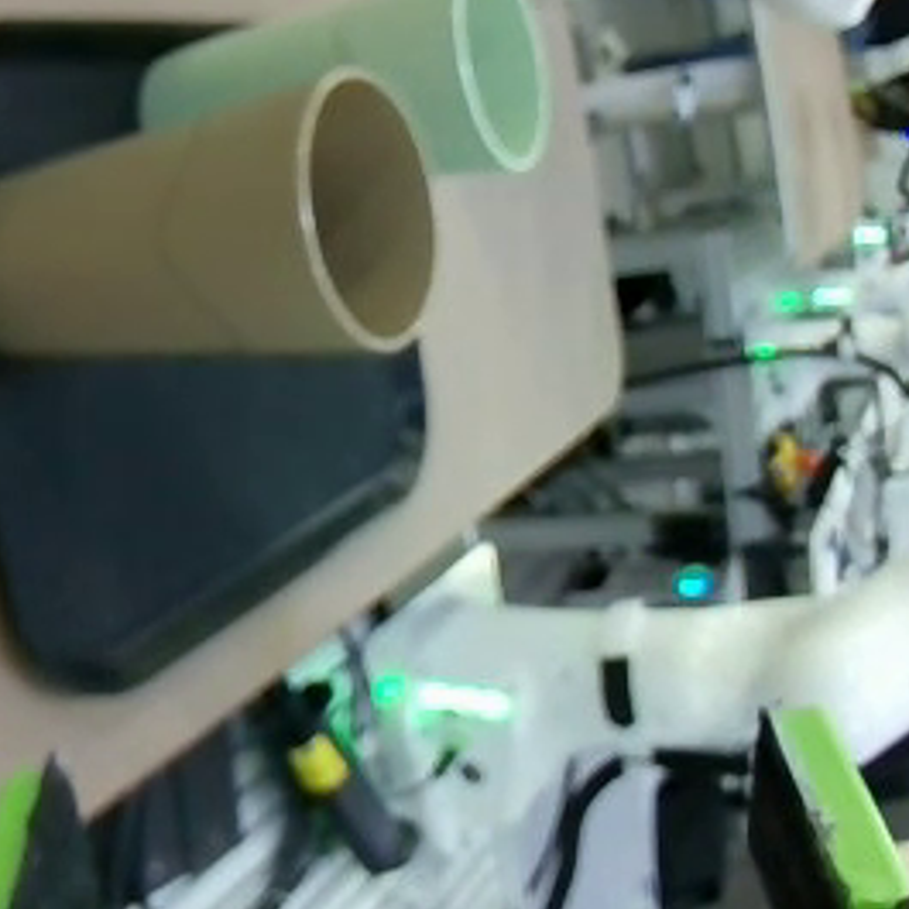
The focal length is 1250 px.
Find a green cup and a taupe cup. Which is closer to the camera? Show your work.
Green cup: at (447, 36), depth ≈ 44.7 cm
Taupe cup: at (272, 224), depth ≈ 34.8 cm
Depths: 34.8 < 44.7
Closer to the camera: taupe cup
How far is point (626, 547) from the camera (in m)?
2.511
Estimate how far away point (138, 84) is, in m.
0.536
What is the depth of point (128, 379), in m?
0.510
